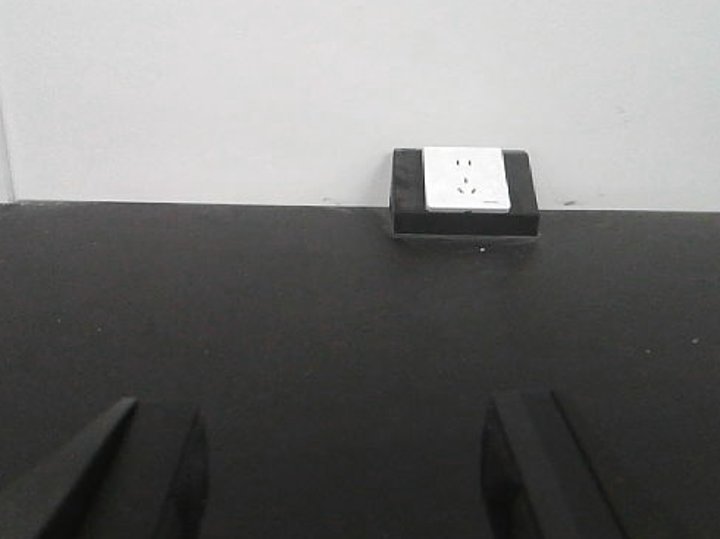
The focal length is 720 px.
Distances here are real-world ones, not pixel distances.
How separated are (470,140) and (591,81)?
135 millimetres

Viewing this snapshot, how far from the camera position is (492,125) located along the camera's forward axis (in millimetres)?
772

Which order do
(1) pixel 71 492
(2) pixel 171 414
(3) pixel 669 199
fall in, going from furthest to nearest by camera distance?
(3) pixel 669 199 > (2) pixel 171 414 > (1) pixel 71 492

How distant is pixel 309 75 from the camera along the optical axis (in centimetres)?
74.5

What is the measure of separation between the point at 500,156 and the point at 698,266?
0.723 feet

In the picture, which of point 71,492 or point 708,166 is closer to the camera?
point 71,492

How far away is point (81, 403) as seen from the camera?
17.37 inches

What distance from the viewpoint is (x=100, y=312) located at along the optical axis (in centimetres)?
55.1

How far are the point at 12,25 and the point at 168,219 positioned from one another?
0.242 meters

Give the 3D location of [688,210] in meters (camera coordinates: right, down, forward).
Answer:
(0.364, -0.065, 0.818)

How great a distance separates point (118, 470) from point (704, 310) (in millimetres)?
577

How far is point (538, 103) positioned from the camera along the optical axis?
0.764m

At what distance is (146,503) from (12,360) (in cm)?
44.4

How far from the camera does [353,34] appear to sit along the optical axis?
72.9 cm

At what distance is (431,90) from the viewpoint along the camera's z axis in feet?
2.476

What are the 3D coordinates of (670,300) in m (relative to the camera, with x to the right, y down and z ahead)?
(0.254, 0.025, 0.603)

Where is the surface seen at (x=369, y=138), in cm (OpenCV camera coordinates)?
(0.9, -14.0, 77.5)

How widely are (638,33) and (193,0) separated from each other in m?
0.446

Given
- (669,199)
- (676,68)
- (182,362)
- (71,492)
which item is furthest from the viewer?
(669,199)

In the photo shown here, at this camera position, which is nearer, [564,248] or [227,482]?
[227,482]

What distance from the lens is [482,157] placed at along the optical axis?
763 millimetres

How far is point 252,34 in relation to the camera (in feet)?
2.381

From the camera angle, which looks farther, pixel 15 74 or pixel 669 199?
pixel 669 199
